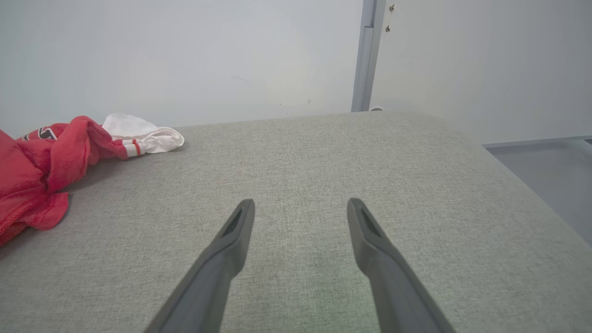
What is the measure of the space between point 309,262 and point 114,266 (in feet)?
0.498

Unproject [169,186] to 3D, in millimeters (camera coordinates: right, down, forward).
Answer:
(-132, 21, 242)

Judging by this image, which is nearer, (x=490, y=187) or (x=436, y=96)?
(x=490, y=187)

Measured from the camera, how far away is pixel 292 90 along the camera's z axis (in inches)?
20.12

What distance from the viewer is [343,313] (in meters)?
0.150

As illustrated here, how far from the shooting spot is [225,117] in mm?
524

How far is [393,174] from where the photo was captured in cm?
25.1

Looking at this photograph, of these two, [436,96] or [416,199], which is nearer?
[416,199]

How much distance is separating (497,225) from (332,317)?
17.0 centimetres

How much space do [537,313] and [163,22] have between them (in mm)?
589

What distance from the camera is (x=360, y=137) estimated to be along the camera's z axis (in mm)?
311

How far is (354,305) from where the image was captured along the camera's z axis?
0.154 metres

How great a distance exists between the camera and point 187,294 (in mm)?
63

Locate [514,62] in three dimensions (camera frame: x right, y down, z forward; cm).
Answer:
(60.6, -28.5, 60.5)

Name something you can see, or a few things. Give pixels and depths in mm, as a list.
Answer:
- pale wall (185, 55): 436 mm
- vertical strip (365, 55): 534 mm

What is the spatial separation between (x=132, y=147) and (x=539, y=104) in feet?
3.591

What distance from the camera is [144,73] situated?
0.444 metres

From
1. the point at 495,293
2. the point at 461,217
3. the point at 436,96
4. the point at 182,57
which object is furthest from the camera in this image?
the point at 436,96
